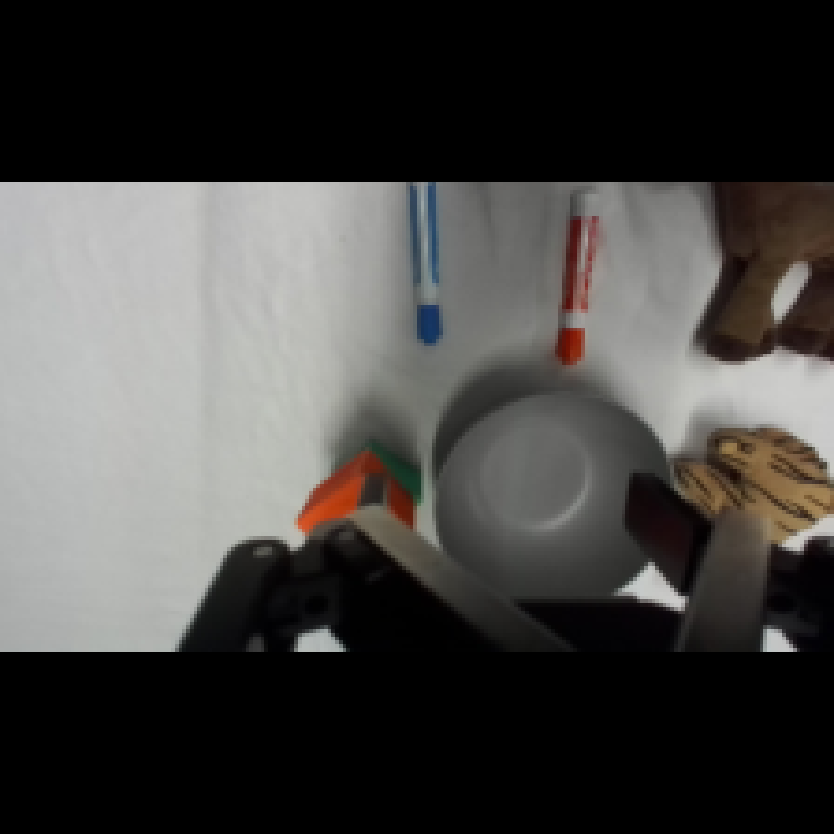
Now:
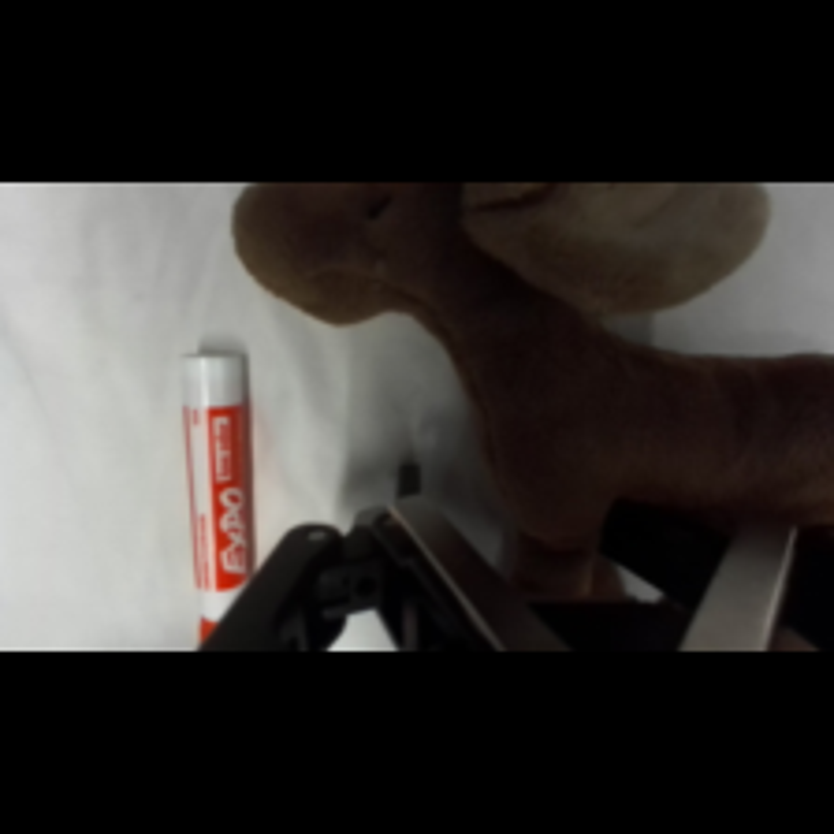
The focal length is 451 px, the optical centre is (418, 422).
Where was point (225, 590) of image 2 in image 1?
[583, 309]
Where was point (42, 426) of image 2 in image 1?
[489, 236]
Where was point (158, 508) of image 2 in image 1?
[540, 278]
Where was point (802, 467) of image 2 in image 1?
out of view
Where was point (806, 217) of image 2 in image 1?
out of view
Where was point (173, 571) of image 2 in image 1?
[542, 311]
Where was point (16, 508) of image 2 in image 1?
[468, 280]
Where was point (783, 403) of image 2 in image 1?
out of view
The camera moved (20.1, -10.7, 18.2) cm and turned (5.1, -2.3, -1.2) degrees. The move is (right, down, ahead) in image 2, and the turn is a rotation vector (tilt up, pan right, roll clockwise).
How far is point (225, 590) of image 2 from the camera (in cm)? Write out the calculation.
Same point in image 1: (583, 309)
Lens distortion: small
Corrected for the turn = (583, 309) rotated by (-5.1, 2.3, 1.2) degrees = (603, 353)
Shift in x = 603 − 225 = 378 px
Pixels from centre = 603 − 418 = 185 px
Depth = (focal length × move right − pixels from centre × move ahead) ÷ shift = (451 × 20.1 − 185 × 18.2) ÷ 378 = (9065.1 − 3367) ÷ 378 = 5698.1 ÷ 378 = 15.1 cm
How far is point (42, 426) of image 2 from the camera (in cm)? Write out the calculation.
Same point in image 1: (489, 236)
Lens distortion: small
Corrected for the turn = (489, 236) rotated by (-5.1, 2.3, 1.2) degrees = (509, 282)
Shift in x = 509 − 42 = 467 px
Pixels from centre = 509 − 418 = 91 px
Depth = (focal length × move right − pixels from centre × move ahead) ÷ shift = (451 × 20.1 − 91 × 18.2) ÷ 467 = (9065.1 − 1656.2) ÷ 467 = 7408.9 ÷ 467 = 15.9 cm
